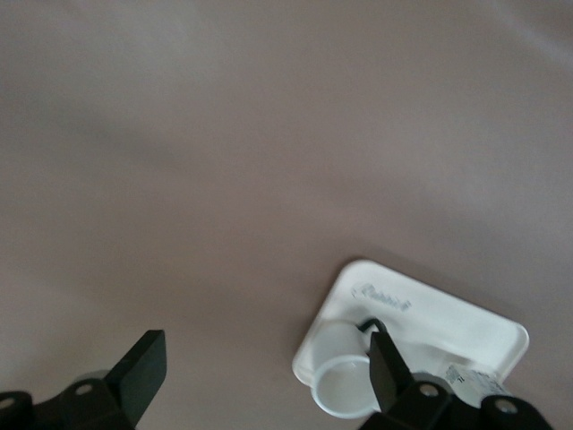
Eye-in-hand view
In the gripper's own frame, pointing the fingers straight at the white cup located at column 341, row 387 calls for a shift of 8.3 centimeters to the right and 20.2 centimeters down.
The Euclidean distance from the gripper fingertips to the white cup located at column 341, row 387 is 37.5 centimeters.
